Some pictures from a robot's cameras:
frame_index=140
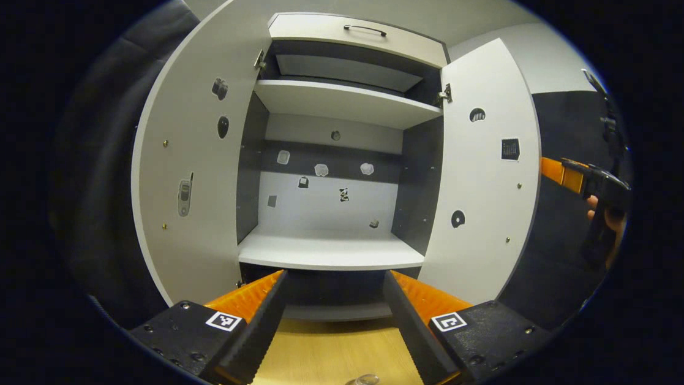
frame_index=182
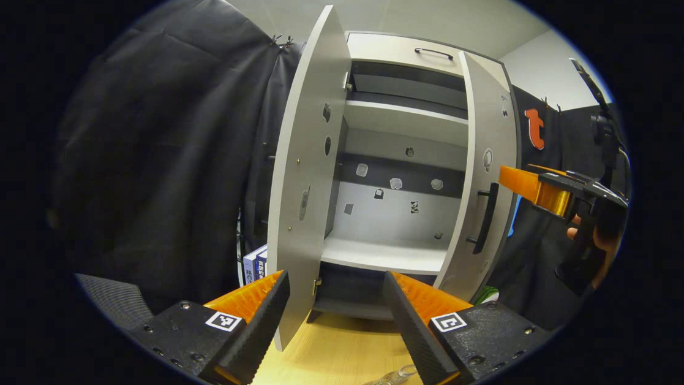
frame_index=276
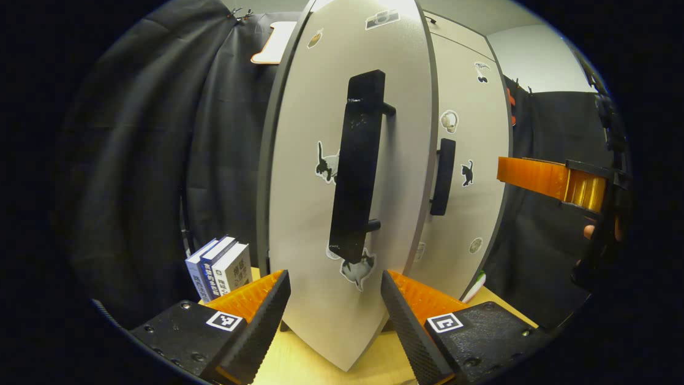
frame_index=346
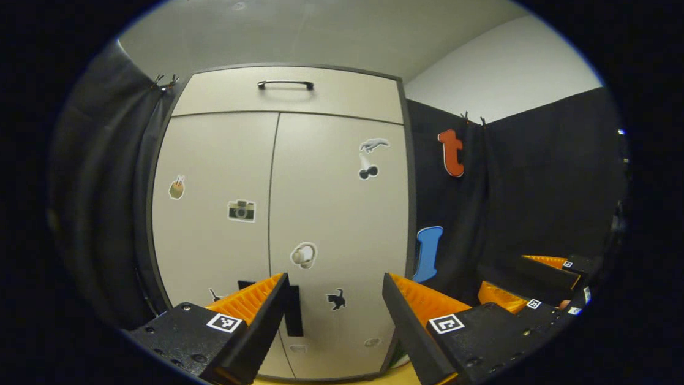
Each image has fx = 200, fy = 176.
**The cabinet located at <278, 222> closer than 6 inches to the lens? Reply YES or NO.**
NO

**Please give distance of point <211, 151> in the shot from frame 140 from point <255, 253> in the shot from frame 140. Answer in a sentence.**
The straight-line distance between point <211, 151> in the shot from frame 140 and point <255, 253> in the shot from frame 140 is 11.2 inches.

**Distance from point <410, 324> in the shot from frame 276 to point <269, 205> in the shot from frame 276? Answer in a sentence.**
The distance of point <269, 205> in the shot from frame 276 from point <410, 324> in the shot from frame 276 is about 11.1 inches.

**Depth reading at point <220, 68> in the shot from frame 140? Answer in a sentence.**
The depth of point <220, 68> in the shot from frame 140 is 7.0 inches.

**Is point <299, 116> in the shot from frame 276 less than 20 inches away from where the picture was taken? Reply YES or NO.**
YES

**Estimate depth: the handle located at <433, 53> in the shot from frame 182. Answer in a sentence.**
The z-distance from the camera to the handle located at <433, 53> in the shot from frame 182 is 14.6 inches.

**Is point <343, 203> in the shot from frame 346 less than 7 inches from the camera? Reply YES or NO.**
NO

